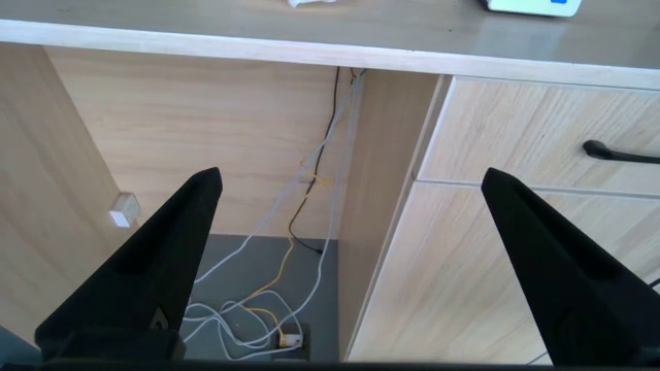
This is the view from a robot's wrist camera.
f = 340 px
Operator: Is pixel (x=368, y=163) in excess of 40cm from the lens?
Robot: Yep.
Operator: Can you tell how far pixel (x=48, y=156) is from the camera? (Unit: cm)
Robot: 82.1cm.
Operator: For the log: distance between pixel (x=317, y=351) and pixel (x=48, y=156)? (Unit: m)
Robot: 0.879m or so.
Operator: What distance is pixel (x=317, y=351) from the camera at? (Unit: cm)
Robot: About 104.6cm from the camera.
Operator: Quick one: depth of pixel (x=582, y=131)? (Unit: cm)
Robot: About 32.7cm from the camera.
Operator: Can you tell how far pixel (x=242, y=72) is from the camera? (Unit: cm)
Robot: It's about 81.1cm away.
